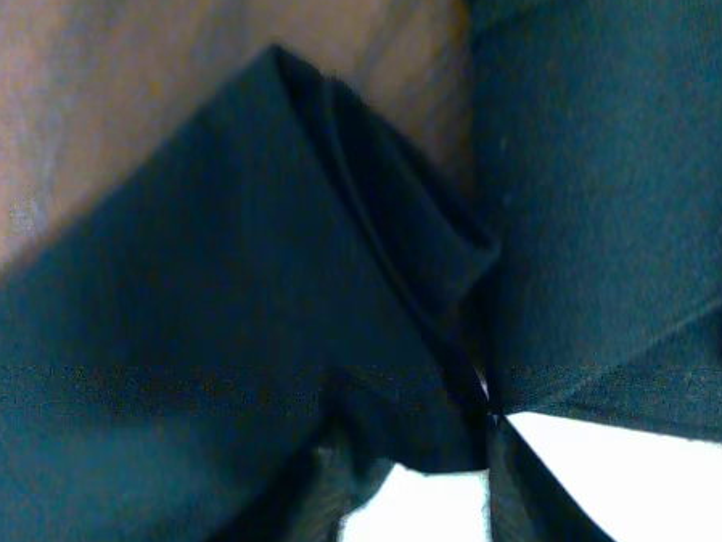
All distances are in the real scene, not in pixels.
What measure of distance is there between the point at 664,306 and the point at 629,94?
1.39 inches

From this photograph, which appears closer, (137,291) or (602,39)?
(602,39)

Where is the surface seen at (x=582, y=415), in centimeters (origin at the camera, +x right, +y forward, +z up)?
(4.4, 9.8, -2.8)

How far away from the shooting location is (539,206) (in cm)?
8.2

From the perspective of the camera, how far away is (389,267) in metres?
0.09

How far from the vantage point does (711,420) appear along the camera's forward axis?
3.78 inches

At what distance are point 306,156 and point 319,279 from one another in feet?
0.07

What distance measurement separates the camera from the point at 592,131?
78 millimetres

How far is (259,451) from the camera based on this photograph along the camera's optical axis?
0.11m

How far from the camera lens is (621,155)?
7.9cm

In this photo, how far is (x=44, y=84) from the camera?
0.320 feet

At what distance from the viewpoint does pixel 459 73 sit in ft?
0.30

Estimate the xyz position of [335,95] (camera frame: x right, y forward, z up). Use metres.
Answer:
(-0.004, 0.091, 0.030)

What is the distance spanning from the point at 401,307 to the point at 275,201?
28mm

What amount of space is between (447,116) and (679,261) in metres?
0.05

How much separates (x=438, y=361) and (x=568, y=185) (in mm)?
37

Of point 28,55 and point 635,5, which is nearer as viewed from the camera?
point 635,5

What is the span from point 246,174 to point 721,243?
3.20 inches

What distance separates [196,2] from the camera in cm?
9.3

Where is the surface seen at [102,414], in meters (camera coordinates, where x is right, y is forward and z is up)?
(-0.049, 0.106, -0.028)

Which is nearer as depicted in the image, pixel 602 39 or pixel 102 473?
pixel 602 39
